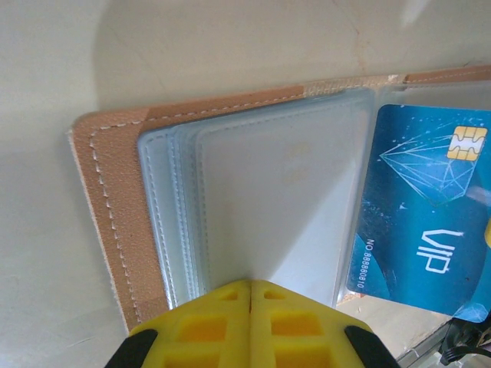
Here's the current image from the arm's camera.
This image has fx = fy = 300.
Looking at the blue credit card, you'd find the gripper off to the left in this shot.
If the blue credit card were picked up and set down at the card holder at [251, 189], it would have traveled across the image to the left.
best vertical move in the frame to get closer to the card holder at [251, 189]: up
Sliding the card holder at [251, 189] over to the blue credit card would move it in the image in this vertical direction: down.
